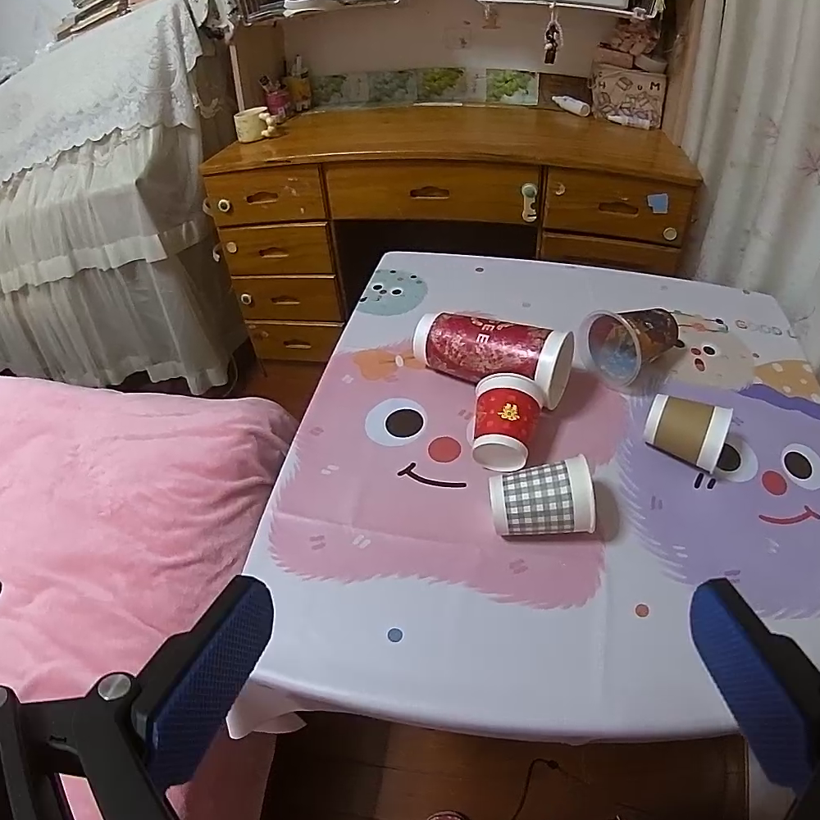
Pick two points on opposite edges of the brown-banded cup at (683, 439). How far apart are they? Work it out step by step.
Real size ≈ 6.9 cm
Opposite edges: (678, 461), (694, 401)
Size in pixels = √((694 - 678)² + (461 - 401)²) = 62 px
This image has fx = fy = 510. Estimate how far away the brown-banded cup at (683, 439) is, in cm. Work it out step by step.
Depth = focal length × real size / size in pixels = 510 × 6.9 / 62 = 56.8 cm
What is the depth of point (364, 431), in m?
0.57
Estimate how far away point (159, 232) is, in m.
1.13
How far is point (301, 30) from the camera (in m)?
1.25
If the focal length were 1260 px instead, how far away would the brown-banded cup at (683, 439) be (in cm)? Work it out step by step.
Depth = focal length × real size / size in pixels = 1260 × 6.9 / 62 = 140.2 cm
